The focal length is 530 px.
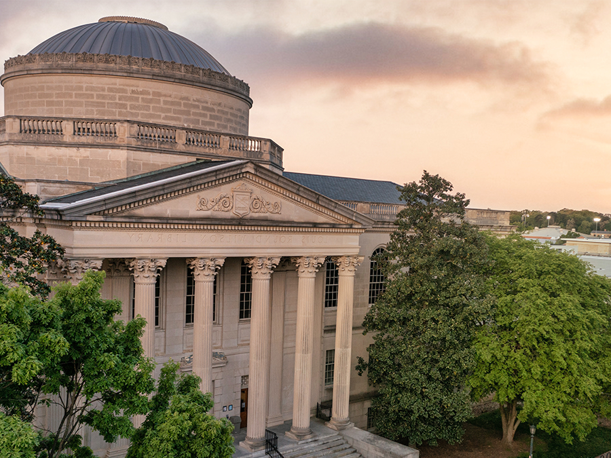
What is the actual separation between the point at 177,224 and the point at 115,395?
925cm

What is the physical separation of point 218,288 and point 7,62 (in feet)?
52.1

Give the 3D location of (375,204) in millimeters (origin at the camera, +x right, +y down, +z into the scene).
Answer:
(3975, -1393, 29938)

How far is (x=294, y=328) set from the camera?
27.9m

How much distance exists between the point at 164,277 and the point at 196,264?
3244 millimetres

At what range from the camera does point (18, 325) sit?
10.0 m

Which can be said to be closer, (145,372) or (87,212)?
(145,372)

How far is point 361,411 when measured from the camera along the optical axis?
3143 cm

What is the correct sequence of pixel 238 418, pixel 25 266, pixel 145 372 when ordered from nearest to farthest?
pixel 145 372 → pixel 25 266 → pixel 238 418

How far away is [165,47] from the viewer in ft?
93.8

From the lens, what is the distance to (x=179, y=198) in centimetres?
2044

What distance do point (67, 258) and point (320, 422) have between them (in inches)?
621

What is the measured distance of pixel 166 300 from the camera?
2397cm

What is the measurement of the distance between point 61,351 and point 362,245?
2130 centimetres

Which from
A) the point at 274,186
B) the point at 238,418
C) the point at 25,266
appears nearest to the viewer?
the point at 25,266

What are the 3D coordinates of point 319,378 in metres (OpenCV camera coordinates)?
(0.78, 8.32, 29.32)

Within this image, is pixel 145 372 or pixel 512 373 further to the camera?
pixel 512 373

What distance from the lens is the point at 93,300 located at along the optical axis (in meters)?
11.7

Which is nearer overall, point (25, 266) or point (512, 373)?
point (25, 266)

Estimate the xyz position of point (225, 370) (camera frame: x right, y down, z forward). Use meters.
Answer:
(-3.95, 6.98, 26.06)

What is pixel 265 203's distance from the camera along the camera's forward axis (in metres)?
22.6

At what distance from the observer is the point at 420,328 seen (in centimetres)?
2557

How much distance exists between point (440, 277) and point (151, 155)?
15032 mm
